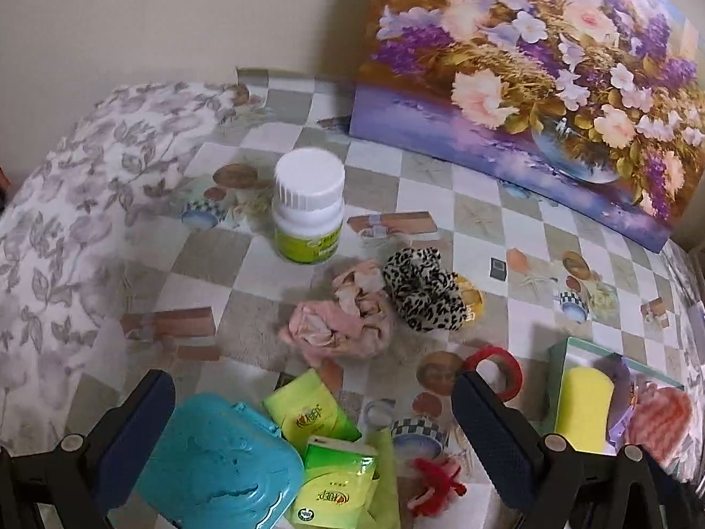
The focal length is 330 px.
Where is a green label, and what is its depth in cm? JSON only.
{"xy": [309, 247], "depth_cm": 26.3}
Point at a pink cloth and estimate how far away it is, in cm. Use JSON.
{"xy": [339, 323], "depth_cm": 25.5}
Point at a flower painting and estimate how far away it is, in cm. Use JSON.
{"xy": [554, 61], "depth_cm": 23.9}
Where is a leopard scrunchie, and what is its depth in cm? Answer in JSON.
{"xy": [425, 289], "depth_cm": 25.4}
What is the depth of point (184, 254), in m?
0.307
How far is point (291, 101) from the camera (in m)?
0.414
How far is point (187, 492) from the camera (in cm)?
13.9
